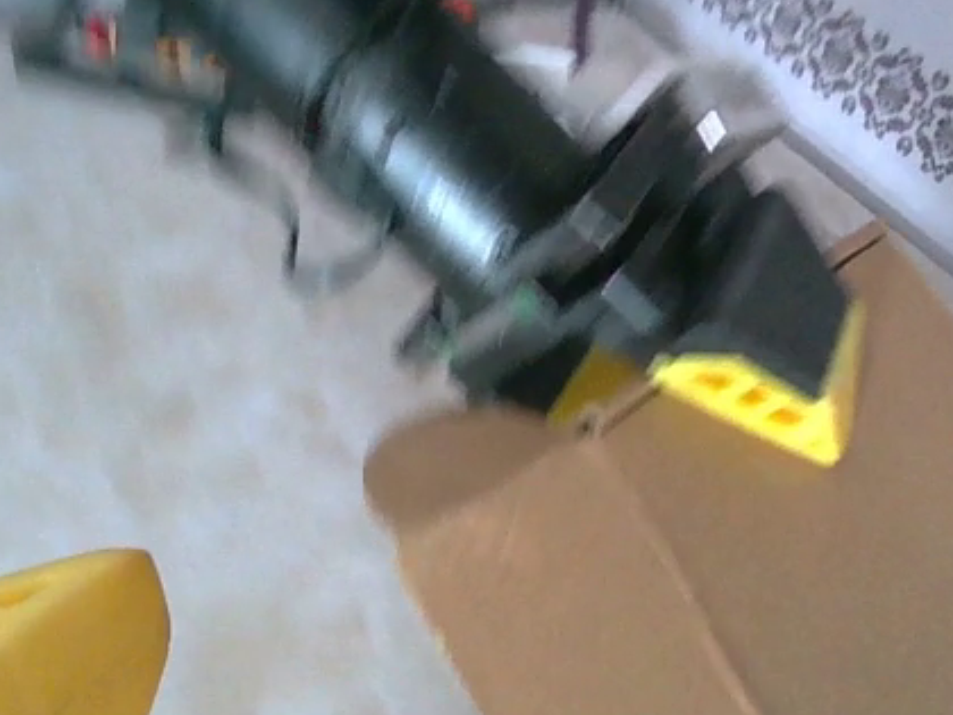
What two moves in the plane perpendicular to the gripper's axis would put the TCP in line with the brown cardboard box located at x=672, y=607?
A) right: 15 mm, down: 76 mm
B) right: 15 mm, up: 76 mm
A
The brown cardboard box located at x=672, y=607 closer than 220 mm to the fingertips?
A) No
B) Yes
B
